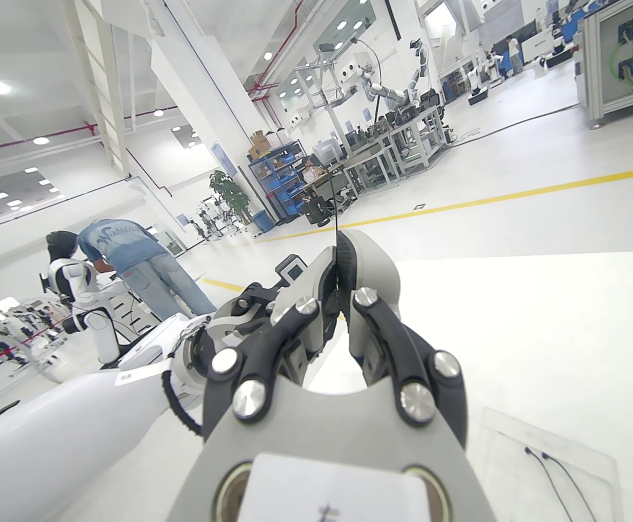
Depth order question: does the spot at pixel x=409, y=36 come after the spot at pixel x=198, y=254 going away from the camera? no
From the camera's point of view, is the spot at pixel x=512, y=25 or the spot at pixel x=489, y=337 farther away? the spot at pixel x=512, y=25
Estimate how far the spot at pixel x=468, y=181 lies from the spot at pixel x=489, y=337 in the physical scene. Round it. roughly 9 feet
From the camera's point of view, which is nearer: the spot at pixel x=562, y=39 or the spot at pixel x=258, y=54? the spot at pixel x=562, y=39
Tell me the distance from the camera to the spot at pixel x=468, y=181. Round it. roughly 8 feet
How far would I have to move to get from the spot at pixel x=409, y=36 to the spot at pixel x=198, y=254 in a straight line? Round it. roughly 23 feet
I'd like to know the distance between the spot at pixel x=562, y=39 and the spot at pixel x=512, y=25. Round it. roughly 3 feet
